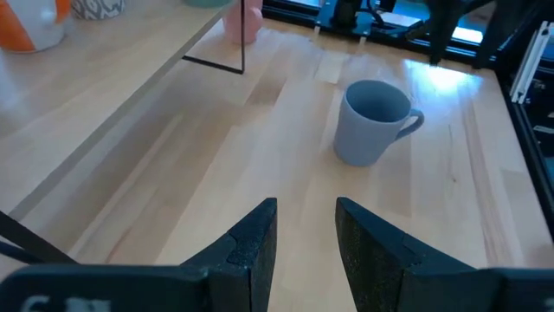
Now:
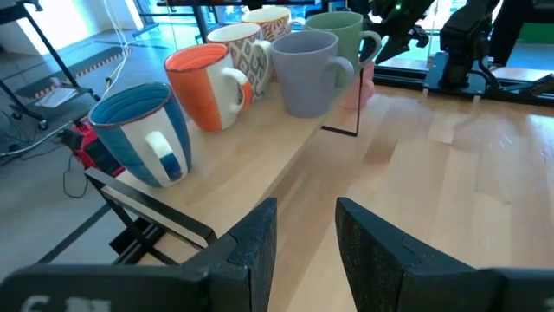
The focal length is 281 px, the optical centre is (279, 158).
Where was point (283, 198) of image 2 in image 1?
[153, 143]
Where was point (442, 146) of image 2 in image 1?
[329, 86]
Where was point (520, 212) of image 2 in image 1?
[388, 149]
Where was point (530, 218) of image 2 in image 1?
[394, 154]
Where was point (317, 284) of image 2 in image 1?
[187, 239]
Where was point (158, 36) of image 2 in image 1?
out of view
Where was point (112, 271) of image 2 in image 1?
on the gripper
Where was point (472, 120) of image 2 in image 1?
[357, 61]
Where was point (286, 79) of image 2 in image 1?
out of view
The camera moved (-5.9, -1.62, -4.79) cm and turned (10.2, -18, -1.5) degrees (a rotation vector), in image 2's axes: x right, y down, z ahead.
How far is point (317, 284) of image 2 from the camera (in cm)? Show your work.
In image 1: (187, 239)
Lens distortion: small
Corrected for the turn = (187, 239) rotated by (-10.2, 18, 1.5) degrees = (273, 290)
Disparity in x = 273 - 317 = -44 px
Pixels from centre = 273 - 279 = -6 px
Depth = (focal length * move right - pixels from centre * move ahead) / disparity = (281 * (-5.9) - (-6) * (-4.79)) / (-44) = (-1657.9 - 28.74) / (-44) = -1686.64 / (-44) = 38.3 cm
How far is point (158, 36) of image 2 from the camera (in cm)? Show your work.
In image 1: out of view, so can't triangulate
Depth by eye ~ 414.2 cm
